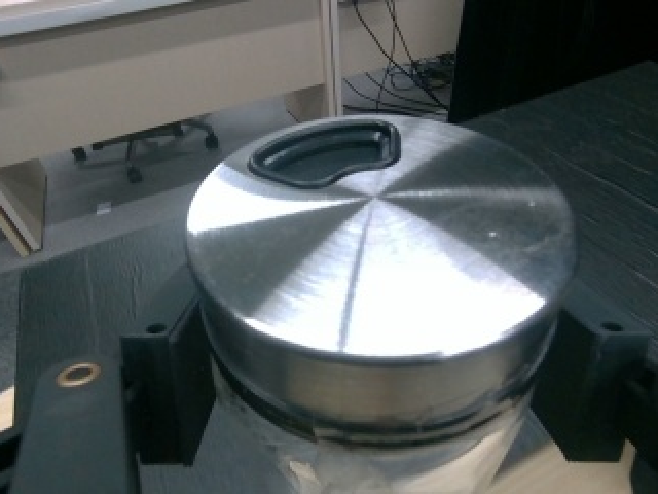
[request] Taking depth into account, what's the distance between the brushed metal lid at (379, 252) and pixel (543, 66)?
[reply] ~1.56 m
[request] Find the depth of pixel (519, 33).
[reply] That's 1.38 m.
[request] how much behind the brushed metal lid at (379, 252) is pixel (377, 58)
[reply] 1.78 m, approximately.
